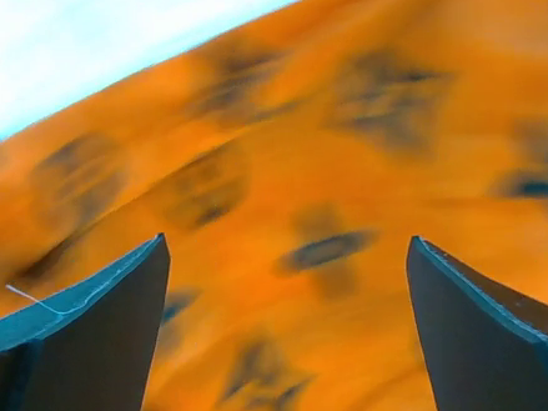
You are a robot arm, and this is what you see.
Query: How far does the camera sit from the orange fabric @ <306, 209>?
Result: approximately 30.0 cm
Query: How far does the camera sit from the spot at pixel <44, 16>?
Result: approximately 35.7 cm
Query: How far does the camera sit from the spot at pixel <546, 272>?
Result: approximately 26.0 cm
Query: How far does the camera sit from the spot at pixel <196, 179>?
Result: approximately 31.9 cm
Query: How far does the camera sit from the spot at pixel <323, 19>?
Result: approximately 28.6 cm
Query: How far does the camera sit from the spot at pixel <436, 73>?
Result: approximately 26.9 cm
